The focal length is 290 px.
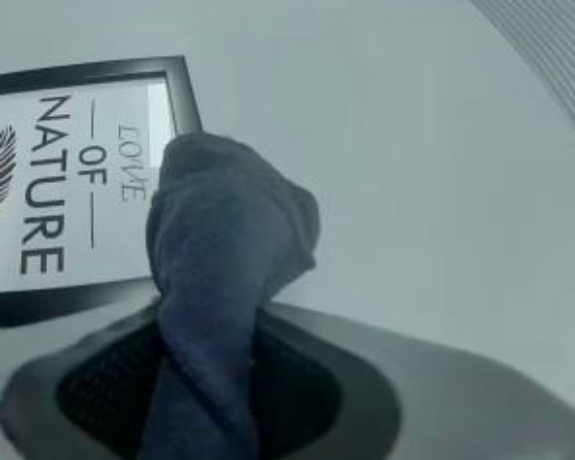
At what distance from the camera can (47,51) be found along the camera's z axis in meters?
0.136

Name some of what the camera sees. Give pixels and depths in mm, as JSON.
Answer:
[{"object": "cloth", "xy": [230, 218], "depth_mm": 94}]

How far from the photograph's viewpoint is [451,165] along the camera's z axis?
231 mm

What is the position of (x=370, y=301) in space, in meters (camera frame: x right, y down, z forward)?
(0.044, 0.038, 0.166)

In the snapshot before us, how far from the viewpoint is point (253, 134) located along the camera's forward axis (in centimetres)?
17.4

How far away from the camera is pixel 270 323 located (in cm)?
9.1

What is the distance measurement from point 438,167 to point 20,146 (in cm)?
28.0

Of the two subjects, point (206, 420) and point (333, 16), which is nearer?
point (206, 420)

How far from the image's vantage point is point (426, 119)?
0.243m

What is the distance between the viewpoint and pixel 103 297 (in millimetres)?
110

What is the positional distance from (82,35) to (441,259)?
29.9cm

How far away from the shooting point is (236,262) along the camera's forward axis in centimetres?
9.1

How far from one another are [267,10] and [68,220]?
0.831ft

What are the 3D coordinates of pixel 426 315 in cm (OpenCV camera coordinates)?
(8.0, 5.0, 17.6)

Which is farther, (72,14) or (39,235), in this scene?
(72,14)

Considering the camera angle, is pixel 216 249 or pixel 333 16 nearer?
pixel 216 249

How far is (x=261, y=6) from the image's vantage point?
9.08 inches

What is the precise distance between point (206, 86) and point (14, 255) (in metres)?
0.153
